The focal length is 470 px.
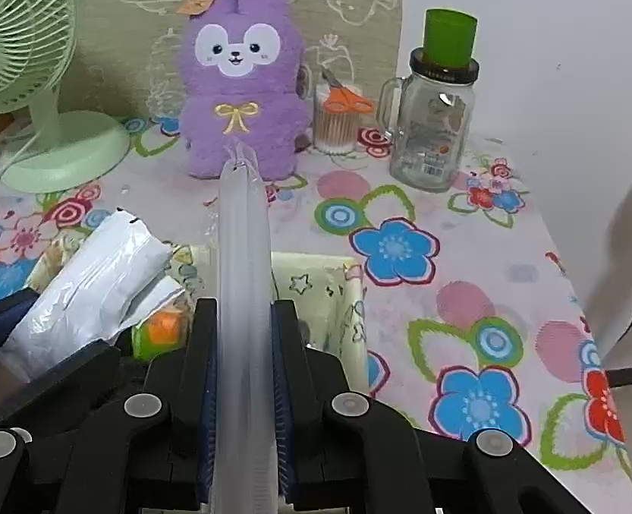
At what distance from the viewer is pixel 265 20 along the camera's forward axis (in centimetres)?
44.9

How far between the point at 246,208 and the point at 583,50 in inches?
23.36

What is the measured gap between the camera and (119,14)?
487 mm

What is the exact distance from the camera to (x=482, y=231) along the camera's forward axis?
452mm

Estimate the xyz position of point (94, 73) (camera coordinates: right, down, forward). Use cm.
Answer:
(-29.4, -24.4, 54.0)

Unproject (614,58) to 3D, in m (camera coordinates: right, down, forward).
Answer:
(0.430, -0.250, 0.511)

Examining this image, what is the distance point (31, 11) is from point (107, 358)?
340 millimetres

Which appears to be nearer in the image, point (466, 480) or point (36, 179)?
point (466, 480)

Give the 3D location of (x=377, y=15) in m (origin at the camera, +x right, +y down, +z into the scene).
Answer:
(0.081, -0.279, 0.497)

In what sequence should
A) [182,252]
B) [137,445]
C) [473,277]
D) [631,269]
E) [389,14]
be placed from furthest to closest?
[631,269]
[389,14]
[473,277]
[182,252]
[137,445]

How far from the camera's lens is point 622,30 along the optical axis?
48.3cm

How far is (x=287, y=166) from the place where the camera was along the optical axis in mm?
488

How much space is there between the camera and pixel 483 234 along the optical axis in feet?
1.472

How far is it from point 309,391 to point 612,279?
927 mm

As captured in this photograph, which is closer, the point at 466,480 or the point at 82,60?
the point at 466,480

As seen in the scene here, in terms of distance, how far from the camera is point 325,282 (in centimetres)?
28.3

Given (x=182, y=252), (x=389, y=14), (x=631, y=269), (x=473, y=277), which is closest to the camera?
(x=182, y=252)

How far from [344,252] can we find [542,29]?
391 millimetres

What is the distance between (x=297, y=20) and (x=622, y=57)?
0.459 meters

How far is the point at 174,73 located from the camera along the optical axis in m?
0.546

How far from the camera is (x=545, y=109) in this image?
1.870 ft

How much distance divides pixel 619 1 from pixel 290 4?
1.463 feet

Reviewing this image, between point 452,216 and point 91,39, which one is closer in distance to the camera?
point 452,216
